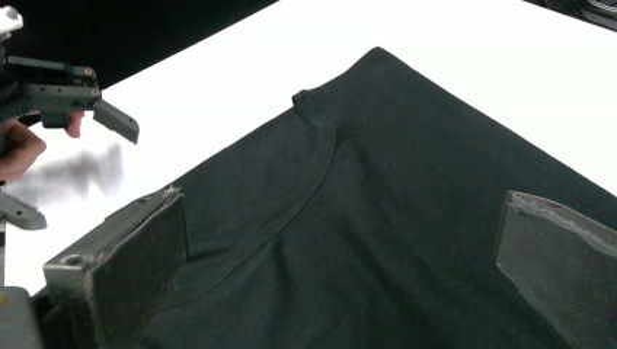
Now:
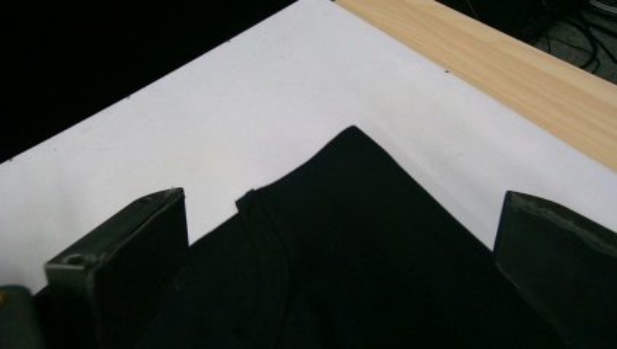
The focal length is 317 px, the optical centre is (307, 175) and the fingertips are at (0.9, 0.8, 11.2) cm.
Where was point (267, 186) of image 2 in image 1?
[314, 88]
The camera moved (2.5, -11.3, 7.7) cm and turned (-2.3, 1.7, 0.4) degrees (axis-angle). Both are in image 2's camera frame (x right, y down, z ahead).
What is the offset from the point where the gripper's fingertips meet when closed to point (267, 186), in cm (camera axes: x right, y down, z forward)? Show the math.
Match in image 1: (314, 88)
Lens distortion: small
Corrected for the turn = (314, 88) rotated by (2.3, -1.7, -0.4) degrees = (304, 74)
Shift in y = 74 − 186 = -112 px
Pixels from centre = 74 − 175 = -101 px
Depth = (focal length × move down − pixels from centre × move ahead) ÷ shift = (317 × (-11.3) − (-101) × 7.7) ÷ (-112) = (-3582.1 − (-777.7)) ÷ (-112) = -2804.4 ÷ (-112) = 25.0 cm
Right of the camera = (x − centre x) × depth ÷ focal length = (267 − 307) × 25.0 ÷ 317 = -3.2 cm
Down from the camera = (y − centre y) × depth ÷ focal length = (186 − 175) × 25.0 ÷ 317 = 0.9 cm
From the fingertips = (right, down, depth) − fingertips = (-3.2, 0.9, 25.0) − (0.9, 0.8, 11.2) = (-4.1, 0.1, 13.8) cm
Between the fingers? no
